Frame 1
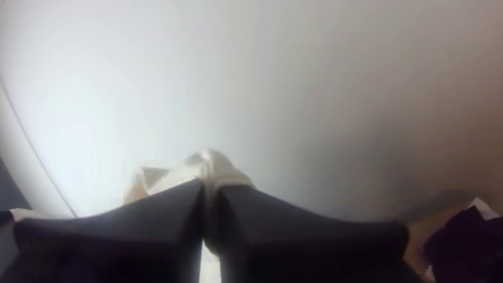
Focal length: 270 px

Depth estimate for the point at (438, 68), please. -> 52.1 cm
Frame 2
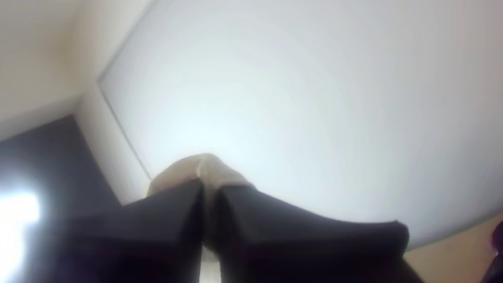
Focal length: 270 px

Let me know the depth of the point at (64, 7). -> 105.5 cm
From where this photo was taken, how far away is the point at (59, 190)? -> 145.3 cm
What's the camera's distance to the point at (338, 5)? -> 65.5 cm
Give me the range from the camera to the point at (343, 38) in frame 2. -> 69.0 cm
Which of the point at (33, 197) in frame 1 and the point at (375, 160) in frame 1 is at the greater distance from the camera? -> The point at (33, 197) in frame 1
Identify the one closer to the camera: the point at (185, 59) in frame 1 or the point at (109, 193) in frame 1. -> The point at (185, 59) in frame 1
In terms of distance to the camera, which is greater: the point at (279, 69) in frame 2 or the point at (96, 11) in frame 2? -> The point at (96, 11) in frame 2
